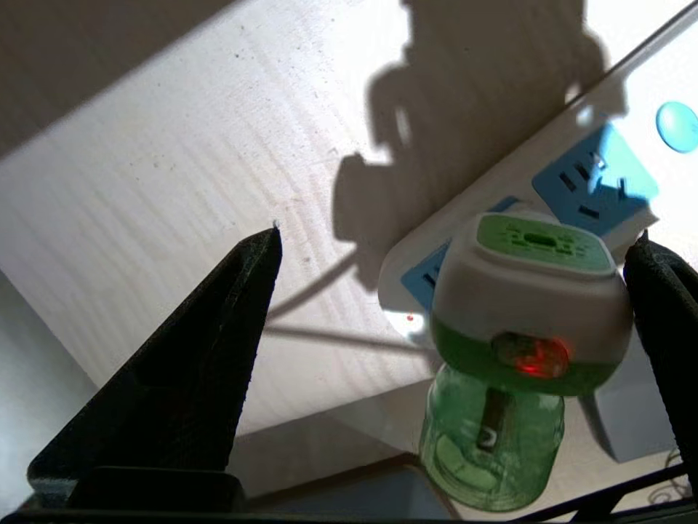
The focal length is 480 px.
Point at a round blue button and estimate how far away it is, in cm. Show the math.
Position in the image: (676, 117)
Opposite edges: (660, 107), (697, 145)
Size in pixels = √((697 − 660)² + (145 − 107)²) = 53 px
Actual size ≈ 1.9 cm
Depth = focal length × actual size ÷ size in pixels = 480 × 1.9 ÷ 53 = 17.2 cm
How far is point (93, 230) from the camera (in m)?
0.249
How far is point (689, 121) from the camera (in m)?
0.160
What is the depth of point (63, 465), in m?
0.063
